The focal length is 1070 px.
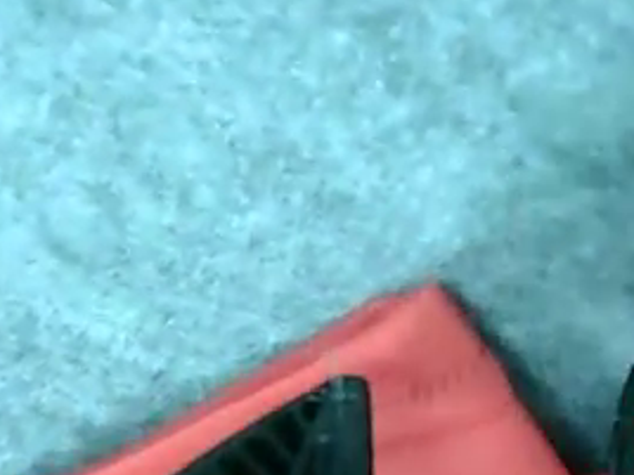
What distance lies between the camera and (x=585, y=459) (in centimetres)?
14.4

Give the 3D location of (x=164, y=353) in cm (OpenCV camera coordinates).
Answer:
(-2.1, 1.6, 15.0)

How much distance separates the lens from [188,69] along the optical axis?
0.410 ft

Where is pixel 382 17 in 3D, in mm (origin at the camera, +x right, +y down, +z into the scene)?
(7, -24, 117)

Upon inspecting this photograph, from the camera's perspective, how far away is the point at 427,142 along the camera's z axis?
0.12 meters

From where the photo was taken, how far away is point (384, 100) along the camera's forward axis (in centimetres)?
12.2

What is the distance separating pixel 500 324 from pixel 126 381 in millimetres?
54

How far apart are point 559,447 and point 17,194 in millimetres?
78

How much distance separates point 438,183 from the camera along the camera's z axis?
0.13 meters

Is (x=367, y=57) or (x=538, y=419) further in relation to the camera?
(x=538, y=419)

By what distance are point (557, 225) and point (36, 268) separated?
2.70 inches

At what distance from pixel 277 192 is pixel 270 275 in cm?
1.3

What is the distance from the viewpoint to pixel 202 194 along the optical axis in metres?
0.13

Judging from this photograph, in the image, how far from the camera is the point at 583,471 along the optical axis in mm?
145

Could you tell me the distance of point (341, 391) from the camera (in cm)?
12.3

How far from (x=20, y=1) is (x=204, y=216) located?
0.107 feet

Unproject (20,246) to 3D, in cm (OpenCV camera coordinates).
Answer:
(-3.9, 0.1, 14.5)

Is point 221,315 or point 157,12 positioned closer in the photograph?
point 157,12

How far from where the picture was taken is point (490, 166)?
12.4 cm

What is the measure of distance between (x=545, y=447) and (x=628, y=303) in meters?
0.02

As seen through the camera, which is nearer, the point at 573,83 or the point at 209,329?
the point at 573,83
